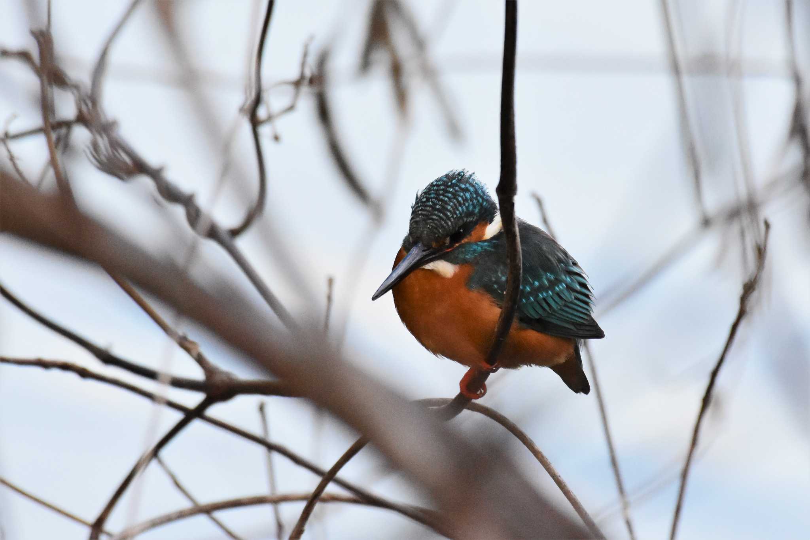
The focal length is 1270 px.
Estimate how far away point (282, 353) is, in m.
0.249
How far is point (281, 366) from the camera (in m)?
0.249
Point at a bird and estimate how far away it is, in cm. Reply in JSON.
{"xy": [475, 287], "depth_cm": 50.2}
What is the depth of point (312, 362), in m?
0.252
